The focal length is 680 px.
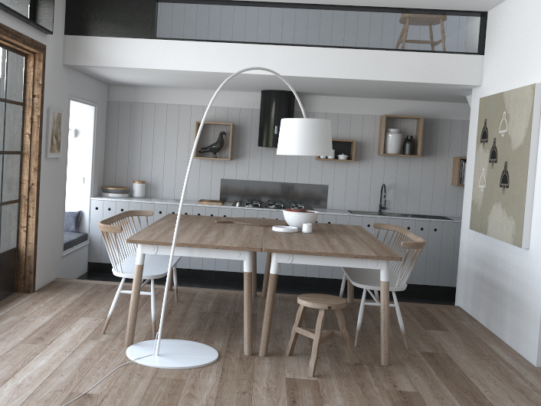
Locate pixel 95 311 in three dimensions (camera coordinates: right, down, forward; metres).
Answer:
(-1.45, 0.90, 5.56)

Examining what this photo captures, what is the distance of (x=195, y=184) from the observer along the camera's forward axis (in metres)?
8.49

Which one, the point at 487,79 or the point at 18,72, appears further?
the point at 487,79

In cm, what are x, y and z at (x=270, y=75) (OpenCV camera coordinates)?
(-1, -124, 657)

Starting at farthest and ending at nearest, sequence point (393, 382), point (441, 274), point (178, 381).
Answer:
point (441, 274) > point (393, 382) > point (178, 381)

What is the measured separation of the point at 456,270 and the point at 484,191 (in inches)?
83.8

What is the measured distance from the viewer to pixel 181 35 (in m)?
6.56

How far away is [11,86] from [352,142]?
4.25m

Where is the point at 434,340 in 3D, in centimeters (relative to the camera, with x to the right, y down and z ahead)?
(128, 108, 545)

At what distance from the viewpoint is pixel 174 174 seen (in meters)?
8.48

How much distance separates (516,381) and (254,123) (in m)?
4.81

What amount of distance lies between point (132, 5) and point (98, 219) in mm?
2675

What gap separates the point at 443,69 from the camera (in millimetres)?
6529

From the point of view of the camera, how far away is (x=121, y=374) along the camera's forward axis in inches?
160

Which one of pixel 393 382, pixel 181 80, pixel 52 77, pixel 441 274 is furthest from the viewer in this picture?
pixel 441 274

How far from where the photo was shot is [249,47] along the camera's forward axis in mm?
6501

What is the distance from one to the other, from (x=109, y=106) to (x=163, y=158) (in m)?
0.95

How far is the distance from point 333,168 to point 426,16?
246 centimetres

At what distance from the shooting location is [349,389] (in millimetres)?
4140

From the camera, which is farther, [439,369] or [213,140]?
[213,140]

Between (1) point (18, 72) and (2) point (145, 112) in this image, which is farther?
(2) point (145, 112)

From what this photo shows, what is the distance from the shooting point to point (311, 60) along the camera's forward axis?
6515 millimetres

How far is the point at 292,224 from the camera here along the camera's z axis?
5775 mm
